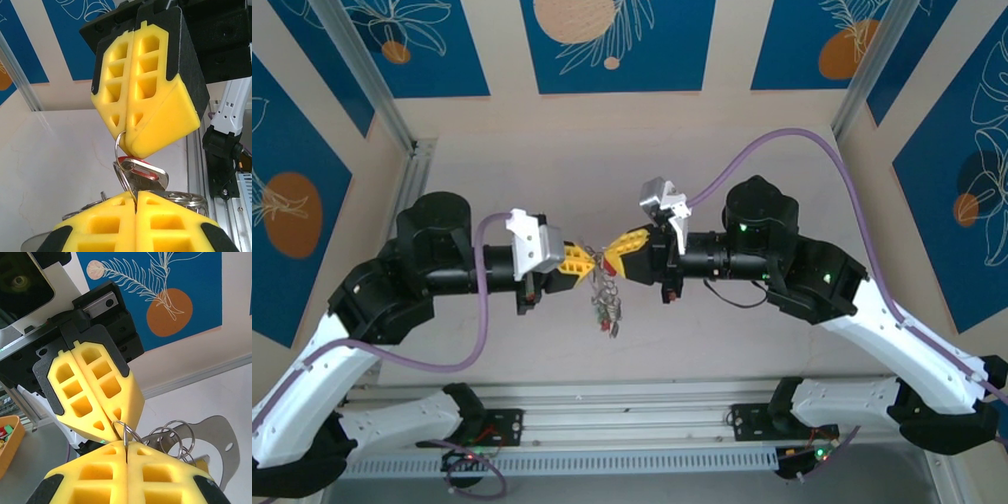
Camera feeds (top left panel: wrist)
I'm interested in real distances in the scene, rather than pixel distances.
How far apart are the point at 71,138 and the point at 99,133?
0.354ft

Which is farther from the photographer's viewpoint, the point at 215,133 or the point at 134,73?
the point at 215,133

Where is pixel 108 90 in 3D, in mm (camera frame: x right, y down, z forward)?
(-9, -19, 109)

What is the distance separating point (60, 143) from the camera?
2.562ft

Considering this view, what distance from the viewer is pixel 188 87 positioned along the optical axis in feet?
0.31

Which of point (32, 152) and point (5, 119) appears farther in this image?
point (5, 119)

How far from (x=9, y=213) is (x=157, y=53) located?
67.3 centimetres

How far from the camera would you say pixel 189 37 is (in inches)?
4.00

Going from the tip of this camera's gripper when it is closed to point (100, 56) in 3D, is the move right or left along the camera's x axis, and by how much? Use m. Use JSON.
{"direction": "left", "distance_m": 0.020}

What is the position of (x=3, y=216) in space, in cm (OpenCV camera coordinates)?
(-34.6, 25.5, 59.4)

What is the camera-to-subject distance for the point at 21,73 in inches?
34.82

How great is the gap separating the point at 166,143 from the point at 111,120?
2.8 centimetres

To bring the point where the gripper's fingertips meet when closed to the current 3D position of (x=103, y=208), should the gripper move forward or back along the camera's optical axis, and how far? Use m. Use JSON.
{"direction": "back", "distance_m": 0.017}

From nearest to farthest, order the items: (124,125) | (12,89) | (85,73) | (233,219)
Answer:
(124,125), (233,219), (85,73), (12,89)

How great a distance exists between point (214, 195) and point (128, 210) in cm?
51.4

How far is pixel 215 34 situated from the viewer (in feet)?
0.39

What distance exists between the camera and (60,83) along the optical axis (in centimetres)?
89.0

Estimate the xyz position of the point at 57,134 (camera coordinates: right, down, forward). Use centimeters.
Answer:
(-26.9, 3.2, 82.6)

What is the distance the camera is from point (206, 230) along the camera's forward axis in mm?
60

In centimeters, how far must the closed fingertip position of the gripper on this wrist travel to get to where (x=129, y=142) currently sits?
2.8

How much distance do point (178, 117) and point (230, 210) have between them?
495 millimetres

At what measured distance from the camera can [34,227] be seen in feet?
1.80

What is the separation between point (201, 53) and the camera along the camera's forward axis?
0.13 meters

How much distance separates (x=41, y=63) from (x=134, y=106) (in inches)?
33.75

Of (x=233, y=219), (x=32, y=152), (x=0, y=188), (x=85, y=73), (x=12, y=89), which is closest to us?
(x=233, y=219)

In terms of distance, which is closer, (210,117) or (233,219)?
(233,219)

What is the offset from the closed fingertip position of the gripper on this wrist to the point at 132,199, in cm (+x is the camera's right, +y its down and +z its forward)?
(-0.2, -0.5, -1.2)
